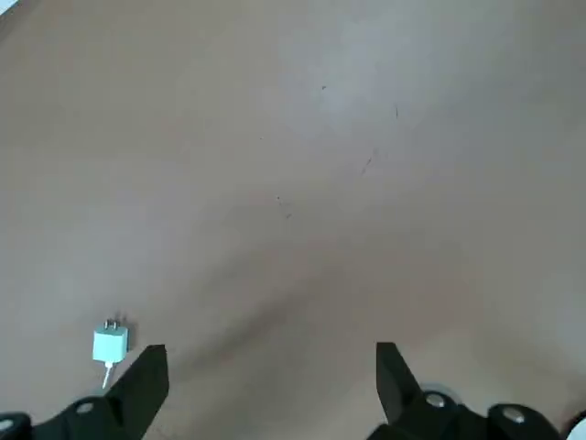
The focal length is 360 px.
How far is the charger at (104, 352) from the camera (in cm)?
49.1
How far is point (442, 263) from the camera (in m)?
0.50
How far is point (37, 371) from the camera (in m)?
0.54
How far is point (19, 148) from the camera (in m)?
0.47
